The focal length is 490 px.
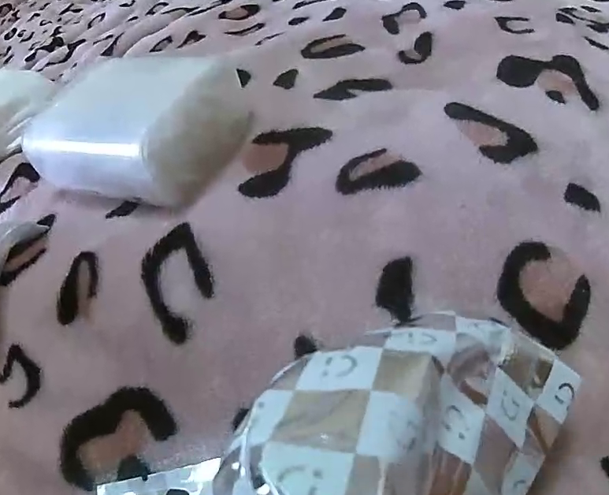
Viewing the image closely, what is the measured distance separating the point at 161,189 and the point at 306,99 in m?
0.073

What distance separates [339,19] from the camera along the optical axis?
0.262m

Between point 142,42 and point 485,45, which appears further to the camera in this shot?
point 142,42

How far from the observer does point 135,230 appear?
0.559ft

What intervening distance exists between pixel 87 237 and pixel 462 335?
0.141 metres

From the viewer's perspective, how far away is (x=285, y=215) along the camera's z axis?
0.156 meters

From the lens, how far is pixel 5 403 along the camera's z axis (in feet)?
0.457

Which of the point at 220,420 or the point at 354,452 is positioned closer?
the point at 354,452

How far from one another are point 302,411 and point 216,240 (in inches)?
3.36

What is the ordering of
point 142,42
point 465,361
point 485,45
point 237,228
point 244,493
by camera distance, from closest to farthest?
1. point 244,493
2. point 465,361
3. point 237,228
4. point 485,45
5. point 142,42

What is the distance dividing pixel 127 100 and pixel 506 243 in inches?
5.67

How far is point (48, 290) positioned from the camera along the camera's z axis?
16.3 centimetres

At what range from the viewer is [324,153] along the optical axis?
0.560 feet

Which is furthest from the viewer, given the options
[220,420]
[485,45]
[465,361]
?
[485,45]

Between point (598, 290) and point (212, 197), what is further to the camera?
point (212, 197)

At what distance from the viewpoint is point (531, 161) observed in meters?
0.151

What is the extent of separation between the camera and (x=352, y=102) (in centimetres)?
19.1

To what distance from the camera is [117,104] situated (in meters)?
0.175

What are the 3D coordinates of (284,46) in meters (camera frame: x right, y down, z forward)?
(-0.010, -0.110, 0.246)

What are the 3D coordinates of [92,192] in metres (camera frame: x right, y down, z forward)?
(-0.092, -0.028, 0.199)

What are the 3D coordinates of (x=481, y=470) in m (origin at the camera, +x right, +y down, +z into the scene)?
(0.037, 0.045, 0.088)

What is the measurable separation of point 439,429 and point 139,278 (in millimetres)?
108

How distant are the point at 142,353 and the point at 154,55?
0.248m
